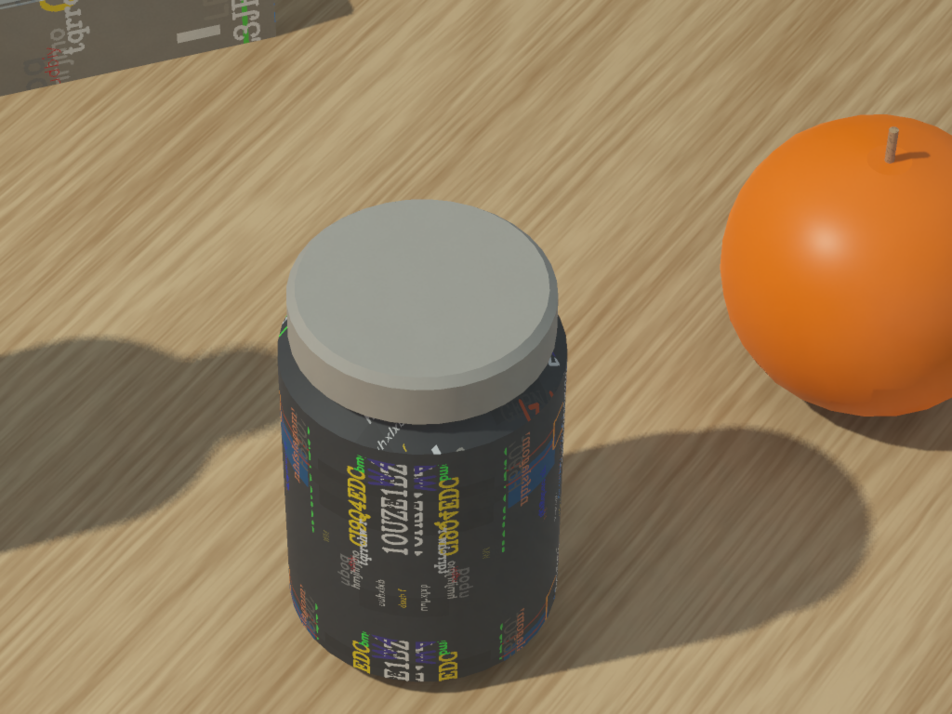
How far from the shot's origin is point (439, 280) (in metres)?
0.676

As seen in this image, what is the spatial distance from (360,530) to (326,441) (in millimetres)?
27

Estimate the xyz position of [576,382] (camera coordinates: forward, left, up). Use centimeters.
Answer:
(80.3, -2.7, -0.7)

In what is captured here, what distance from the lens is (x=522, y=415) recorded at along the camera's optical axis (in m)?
0.672

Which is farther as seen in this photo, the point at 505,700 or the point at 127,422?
the point at 127,422

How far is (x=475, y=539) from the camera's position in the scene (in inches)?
27.16

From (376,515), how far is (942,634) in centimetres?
15.6

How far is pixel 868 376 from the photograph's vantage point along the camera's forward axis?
2.478 ft

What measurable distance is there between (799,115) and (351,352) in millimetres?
263

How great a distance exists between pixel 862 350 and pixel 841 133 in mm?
58

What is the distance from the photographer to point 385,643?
0.715m

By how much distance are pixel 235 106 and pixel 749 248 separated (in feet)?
0.623

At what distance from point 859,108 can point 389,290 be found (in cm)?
25.6

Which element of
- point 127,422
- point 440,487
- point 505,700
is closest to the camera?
point 440,487

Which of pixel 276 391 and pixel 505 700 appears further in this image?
pixel 276 391

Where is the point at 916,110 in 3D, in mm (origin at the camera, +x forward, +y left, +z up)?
(883, -131, 73)

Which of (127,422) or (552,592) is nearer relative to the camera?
(552,592)

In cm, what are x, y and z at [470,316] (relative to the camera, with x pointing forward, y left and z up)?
(66.8, 0.1, 0.9)

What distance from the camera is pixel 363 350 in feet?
2.165

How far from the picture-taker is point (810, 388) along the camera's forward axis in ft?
2.519

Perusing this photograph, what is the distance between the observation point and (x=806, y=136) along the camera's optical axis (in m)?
0.773

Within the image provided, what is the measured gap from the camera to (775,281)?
75.5cm

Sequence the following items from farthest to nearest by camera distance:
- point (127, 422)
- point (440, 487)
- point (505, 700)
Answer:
1. point (127, 422)
2. point (505, 700)
3. point (440, 487)
